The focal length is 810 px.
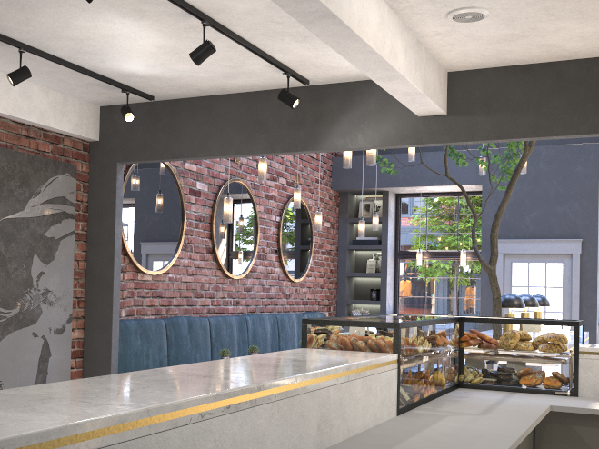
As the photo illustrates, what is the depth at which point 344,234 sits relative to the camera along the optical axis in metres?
12.7

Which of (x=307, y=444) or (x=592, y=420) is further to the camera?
(x=592, y=420)

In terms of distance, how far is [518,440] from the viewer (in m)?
3.40

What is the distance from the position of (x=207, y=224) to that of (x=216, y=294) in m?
0.82

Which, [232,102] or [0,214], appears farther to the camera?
[232,102]

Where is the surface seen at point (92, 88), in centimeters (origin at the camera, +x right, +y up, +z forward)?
(-164, 108, 634)

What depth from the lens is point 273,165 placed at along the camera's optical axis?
10498 millimetres

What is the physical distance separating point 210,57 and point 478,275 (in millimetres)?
7754

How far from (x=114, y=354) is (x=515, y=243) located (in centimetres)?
648

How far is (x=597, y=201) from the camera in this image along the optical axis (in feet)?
36.1

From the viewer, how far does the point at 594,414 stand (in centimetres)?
440

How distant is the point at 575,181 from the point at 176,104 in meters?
6.49

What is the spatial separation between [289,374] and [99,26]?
9.55ft

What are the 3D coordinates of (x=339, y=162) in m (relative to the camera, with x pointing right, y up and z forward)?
(0.60, 0.95, 12.45)

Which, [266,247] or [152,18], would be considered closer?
[152,18]

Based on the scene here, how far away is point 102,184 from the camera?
6889 mm

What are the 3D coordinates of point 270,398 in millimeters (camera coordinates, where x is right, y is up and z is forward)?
(-93, -560, 2569)

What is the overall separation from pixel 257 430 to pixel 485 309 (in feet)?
30.7

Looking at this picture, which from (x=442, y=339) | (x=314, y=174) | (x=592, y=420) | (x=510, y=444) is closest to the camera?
(x=510, y=444)

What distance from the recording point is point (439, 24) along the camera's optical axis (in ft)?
15.8

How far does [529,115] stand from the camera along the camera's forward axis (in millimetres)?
5558

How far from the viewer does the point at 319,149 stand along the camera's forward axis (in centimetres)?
613

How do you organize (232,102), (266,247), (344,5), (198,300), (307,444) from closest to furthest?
(307,444)
(344,5)
(232,102)
(198,300)
(266,247)
